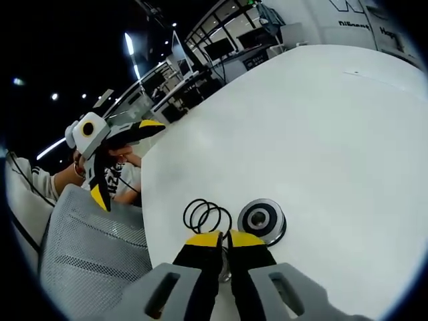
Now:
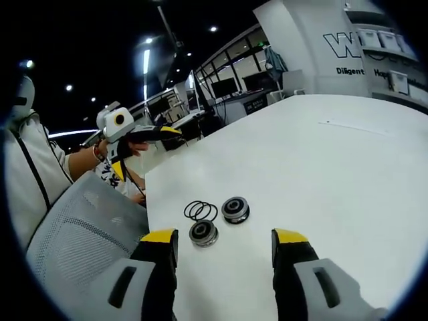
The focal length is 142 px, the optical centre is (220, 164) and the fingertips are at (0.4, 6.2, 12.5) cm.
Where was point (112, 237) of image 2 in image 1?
[108, 268]
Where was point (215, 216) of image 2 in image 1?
[229, 230]
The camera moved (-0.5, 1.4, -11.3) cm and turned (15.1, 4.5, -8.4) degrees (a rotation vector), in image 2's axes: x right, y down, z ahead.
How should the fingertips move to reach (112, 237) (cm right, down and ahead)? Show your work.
Match in image 1: (108, 268)
Lens distortion: too large to triangulate
Depth ~ 17.3 cm
Right of the camera ~ -19.4 cm
Down from the camera ~ 13.2 cm
From the fingertips = (right, down, depth) - fingertips = (-19.4, 13.2, 17.3) - (0.4, 6.2, 12.5) = (-19.8, 7.0, 4.8) cm
Between the fingers? no
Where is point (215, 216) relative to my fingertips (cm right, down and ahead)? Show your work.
Match in image 1: (229, 230)
Lens distortion: small
Without the rotation = (229, 230) rotated by (-15.1, -4.5, 8.4) degrees = (204, 283)
Disparity in y = 283 - 216 = 67 px
Pixels from centre = 283 - 164 = 119 px
Depth = (focal length * move down - pixels from centre * move ahead) / disparity = (142 * 1.4 - 119 * (-11.3)) / 67 = (198.8 - (-1344.7)) / 67 = 1543.5 / 67 = 23.0 cm
Right of the camera ~ -0.8 cm
Down from the camera ~ 8.8 cm
From the fingertips = (right, down, depth) - fingertips = (-0.8, 8.8, 23.0) - (0.4, 6.2, 12.5) = (-1.2, 2.6, 10.5) cm
Between the fingers? no
